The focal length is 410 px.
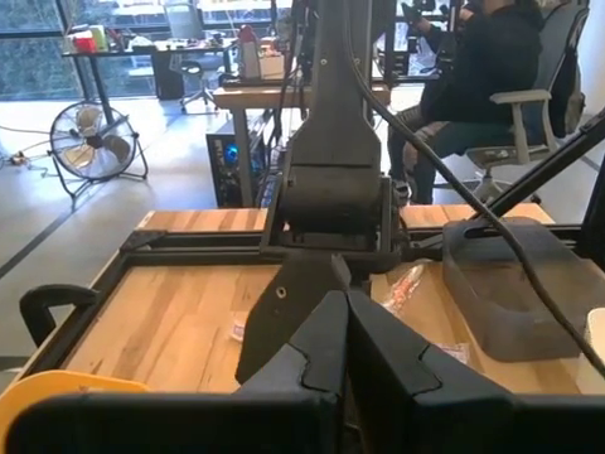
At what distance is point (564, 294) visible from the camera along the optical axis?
49.9 cm

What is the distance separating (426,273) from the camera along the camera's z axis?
0.606m

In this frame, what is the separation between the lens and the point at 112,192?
3084 millimetres

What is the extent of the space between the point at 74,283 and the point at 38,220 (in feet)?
3.034

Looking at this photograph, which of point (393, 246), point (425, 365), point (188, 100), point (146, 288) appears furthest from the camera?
point (188, 100)

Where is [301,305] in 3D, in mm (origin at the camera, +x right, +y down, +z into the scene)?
(0, 36, 185)

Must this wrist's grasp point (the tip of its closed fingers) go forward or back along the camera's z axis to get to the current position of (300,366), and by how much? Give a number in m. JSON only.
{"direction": "back", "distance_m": 0.044}

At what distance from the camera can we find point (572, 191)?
255.7cm

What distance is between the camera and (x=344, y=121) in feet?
0.884

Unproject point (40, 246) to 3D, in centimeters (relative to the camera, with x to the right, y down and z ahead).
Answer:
(-157.3, 11.7, 248.1)

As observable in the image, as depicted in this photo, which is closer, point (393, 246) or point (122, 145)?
point (393, 246)

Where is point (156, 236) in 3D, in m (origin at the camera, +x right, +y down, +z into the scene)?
(-0.250, 0.016, 0.709)

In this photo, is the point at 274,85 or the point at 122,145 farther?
the point at 122,145

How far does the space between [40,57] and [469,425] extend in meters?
5.630

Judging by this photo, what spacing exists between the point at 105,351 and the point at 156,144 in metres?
3.740

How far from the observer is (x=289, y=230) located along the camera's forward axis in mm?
265

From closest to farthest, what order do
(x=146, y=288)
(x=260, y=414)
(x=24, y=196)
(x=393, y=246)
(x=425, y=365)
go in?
1. (x=260, y=414)
2. (x=425, y=365)
3. (x=393, y=246)
4. (x=146, y=288)
5. (x=24, y=196)

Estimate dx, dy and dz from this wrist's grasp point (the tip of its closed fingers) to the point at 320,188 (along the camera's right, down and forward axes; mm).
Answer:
(-2, -44, 146)

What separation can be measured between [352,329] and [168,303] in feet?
1.778

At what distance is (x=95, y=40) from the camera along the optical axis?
11.787 feet

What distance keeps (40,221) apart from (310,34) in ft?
9.916

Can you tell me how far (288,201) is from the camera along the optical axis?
25.7 centimetres

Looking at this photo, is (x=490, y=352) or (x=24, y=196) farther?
(x=24, y=196)

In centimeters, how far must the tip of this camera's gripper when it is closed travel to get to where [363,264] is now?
12.6

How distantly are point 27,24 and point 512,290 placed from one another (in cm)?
543.8

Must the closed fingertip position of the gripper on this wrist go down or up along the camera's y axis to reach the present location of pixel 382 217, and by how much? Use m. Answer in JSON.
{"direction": "up", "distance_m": 0.026}

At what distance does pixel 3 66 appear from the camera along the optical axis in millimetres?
4590
